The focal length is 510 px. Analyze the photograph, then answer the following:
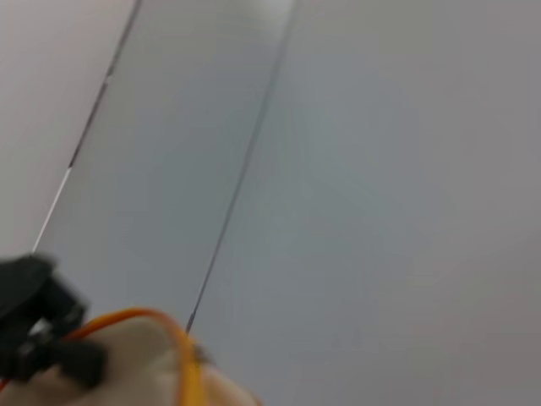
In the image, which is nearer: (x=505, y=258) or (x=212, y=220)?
(x=505, y=258)

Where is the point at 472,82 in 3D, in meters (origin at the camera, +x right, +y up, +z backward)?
(0.214, 0.133, -0.563)

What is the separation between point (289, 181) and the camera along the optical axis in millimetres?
650

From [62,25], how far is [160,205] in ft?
1.193

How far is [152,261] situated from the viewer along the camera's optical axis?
723 millimetres

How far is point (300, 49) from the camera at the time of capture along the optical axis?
28.16 inches

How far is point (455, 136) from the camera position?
1.817 feet

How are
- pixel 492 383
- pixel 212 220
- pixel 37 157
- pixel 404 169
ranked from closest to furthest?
1. pixel 492 383
2. pixel 404 169
3. pixel 212 220
4. pixel 37 157

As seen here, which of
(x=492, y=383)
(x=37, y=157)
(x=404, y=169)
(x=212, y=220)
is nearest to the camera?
(x=492, y=383)

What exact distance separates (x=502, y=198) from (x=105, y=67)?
0.721m

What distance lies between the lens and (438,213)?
536 millimetres

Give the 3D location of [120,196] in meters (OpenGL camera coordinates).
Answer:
(-0.246, 0.012, -0.811)

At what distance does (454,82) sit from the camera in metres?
0.574

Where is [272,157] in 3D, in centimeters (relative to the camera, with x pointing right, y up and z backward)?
(-0.5, 6.2, -67.7)

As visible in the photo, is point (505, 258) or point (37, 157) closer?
point (505, 258)

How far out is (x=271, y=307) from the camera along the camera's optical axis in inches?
23.62

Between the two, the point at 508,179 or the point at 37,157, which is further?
the point at 37,157

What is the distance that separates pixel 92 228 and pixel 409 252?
51.5 centimetres

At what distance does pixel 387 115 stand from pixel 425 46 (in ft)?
0.306

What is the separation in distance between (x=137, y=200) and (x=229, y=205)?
180mm

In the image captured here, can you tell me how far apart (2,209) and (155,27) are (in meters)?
0.401

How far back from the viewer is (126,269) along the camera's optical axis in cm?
74.4

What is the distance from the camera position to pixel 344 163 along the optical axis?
616mm
